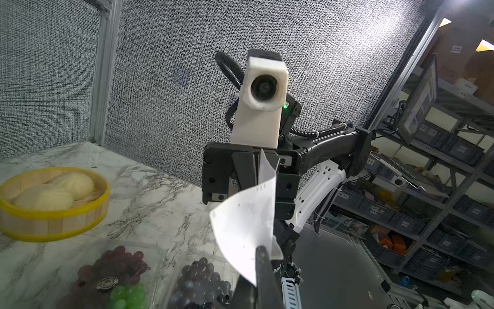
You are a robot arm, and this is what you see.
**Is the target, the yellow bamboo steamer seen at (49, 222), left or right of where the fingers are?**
left

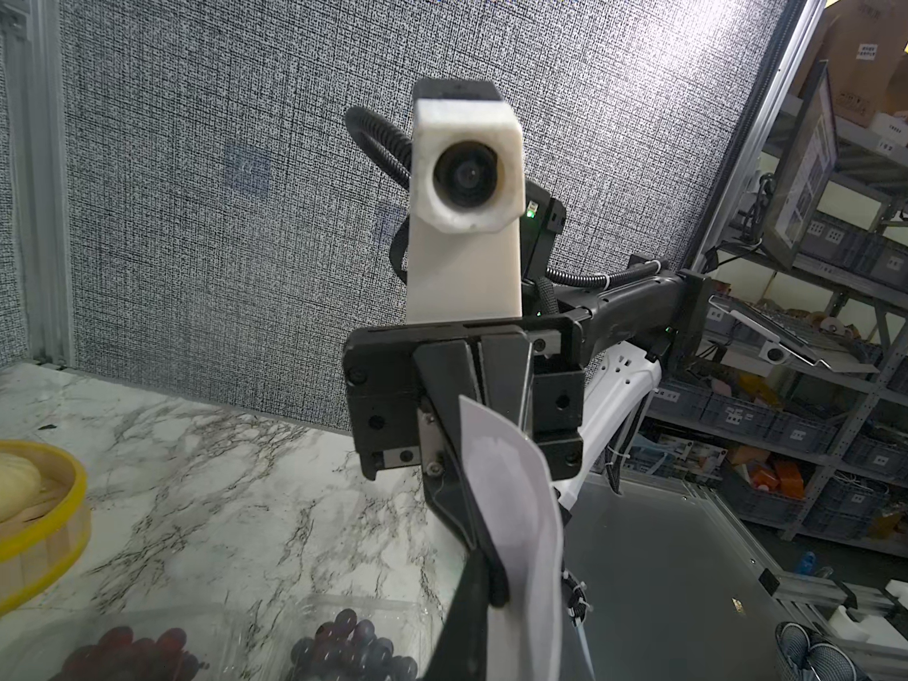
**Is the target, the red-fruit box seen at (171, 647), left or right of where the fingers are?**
left

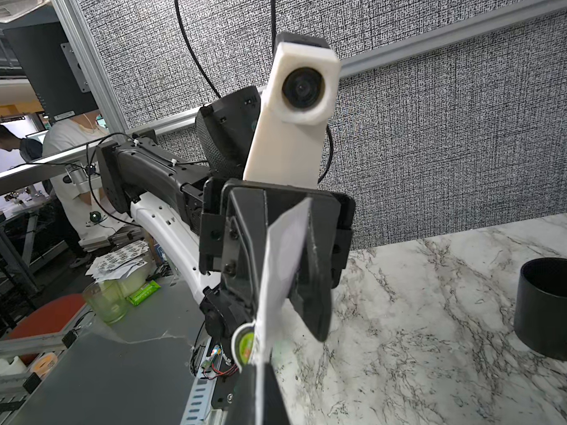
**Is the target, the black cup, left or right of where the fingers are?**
right

